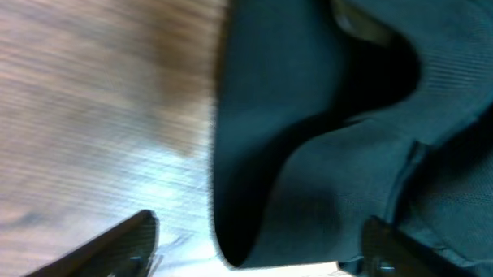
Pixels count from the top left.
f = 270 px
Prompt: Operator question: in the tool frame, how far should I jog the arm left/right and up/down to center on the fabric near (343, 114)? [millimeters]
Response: 35 millimeters to the right, then 30 millimeters up

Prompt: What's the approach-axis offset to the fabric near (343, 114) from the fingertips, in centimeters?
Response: 3.1 centimeters

